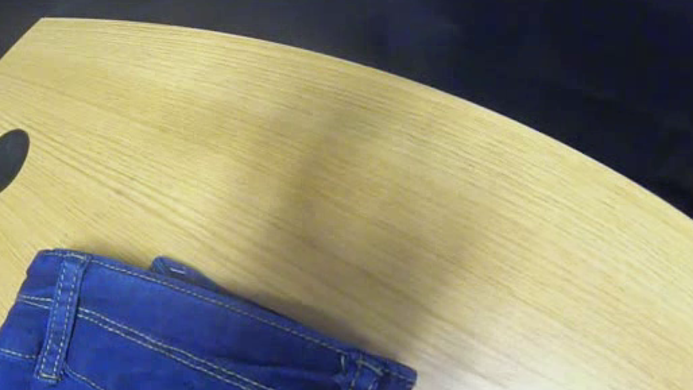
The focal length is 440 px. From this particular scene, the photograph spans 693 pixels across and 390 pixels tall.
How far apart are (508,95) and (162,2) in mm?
534

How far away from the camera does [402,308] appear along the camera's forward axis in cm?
15.7

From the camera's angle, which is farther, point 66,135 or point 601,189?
point 66,135

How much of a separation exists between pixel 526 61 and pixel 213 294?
65.2 cm

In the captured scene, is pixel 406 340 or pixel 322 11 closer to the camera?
pixel 406 340

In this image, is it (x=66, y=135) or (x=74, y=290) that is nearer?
(x=74, y=290)

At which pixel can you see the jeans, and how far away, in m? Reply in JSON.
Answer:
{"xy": [192, 367], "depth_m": 0.131}

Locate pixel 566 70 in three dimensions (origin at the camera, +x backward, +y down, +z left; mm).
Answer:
(-611, -244, -361)

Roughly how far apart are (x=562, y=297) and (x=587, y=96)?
639mm

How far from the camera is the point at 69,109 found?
0.762 feet

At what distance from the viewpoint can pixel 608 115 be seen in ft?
2.152

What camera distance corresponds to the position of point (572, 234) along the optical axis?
0.167 m

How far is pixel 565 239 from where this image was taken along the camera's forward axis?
166mm

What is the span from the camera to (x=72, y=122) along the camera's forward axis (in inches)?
8.90

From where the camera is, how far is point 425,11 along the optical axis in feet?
1.826

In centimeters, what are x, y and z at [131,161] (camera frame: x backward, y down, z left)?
(-20.4, -2.4, 10.9)

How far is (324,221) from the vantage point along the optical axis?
0.581ft
